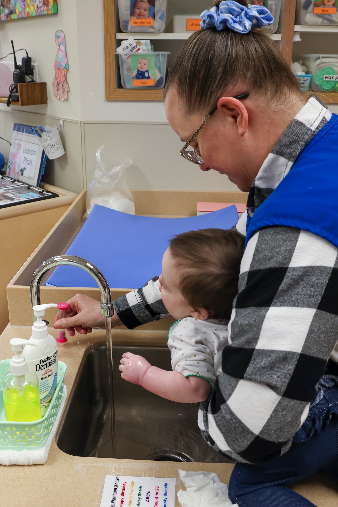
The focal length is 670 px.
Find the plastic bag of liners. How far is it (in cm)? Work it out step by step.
Position in the image: (109, 184)
Opposite edges: (104, 146), (113, 209)
Span in pixels = √((113 − 104)² + (209 − 146)²) = 64 px
Physical span ≈ 19.1 cm
Distance = focal length × physical span ÷ span in pixels = 670 × 19.1 ÷ 64 = 200.0 cm
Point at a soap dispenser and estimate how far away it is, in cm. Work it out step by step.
Position in the image: (43, 356)
Opposite edges: (39, 304), (43, 415)
Span in pixels = √((43 − 39)² + (415 − 304)²) = 111 px
Physical span ≈ 19.3 cm
Distance = focal length × physical span ÷ span in pixels = 670 × 19.3 ÷ 111 = 116.5 cm
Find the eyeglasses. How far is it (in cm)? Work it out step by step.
Position in the image: (194, 153)
Opposite edges: (185, 158), (242, 93)
Span in pixels = √((242 − 185)² + (158 − 93)²) = 86 px
Physical span ≈ 16.1 cm
Distance = focal length × physical span ÷ span in pixels = 670 × 16.1 ÷ 86 = 125.4 cm
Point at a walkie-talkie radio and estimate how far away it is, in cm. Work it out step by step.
Position in the image: (19, 75)
Opposite edges: (8, 106), (25, 50)
Span in pixels = √((25 − 8)² + (106 − 50)²) = 59 px
Physical span ≈ 18.3 cm
Distance = focal length × physical span ÷ span in pixels = 670 × 18.3 ÷ 59 = 207.8 cm
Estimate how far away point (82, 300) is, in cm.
137.2
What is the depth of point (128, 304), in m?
1.37
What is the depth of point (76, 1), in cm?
186.8
